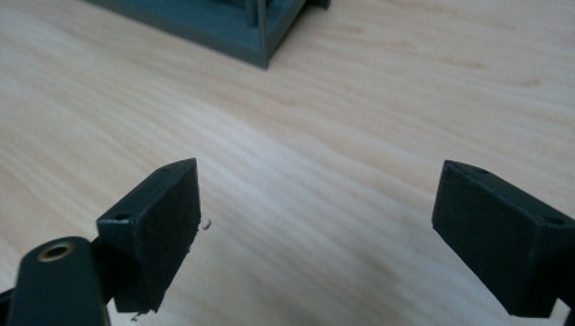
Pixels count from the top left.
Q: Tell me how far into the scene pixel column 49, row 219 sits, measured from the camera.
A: ~13.6 centimetres
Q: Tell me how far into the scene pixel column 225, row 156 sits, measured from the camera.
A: ~15.4 centimetres
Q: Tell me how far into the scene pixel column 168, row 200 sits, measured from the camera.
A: ~7.4 centimetres
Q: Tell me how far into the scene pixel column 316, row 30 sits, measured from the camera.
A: ~22.3 centimetres
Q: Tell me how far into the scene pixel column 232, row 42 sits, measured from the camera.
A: ~19.4 centimetres
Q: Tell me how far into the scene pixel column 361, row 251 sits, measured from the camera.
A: ~12.2 centimetres
